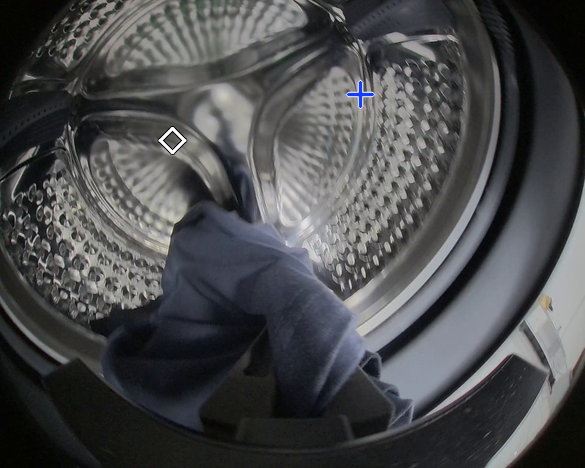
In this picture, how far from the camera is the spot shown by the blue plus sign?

About 212 mm.

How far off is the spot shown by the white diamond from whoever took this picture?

About 155 mm.

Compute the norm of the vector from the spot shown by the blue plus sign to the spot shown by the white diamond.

About 310 mm.

